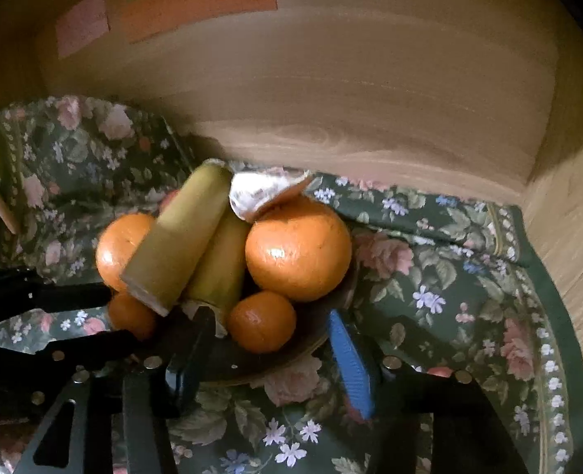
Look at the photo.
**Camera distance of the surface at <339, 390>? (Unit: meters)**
Depth: 0.129 meters.

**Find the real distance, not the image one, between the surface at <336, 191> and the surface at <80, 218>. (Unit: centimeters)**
31.6 centimeters or so.

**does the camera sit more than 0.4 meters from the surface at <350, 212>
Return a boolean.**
False

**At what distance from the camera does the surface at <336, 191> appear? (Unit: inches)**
Close to 10.4 inches.

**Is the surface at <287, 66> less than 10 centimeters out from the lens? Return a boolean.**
False

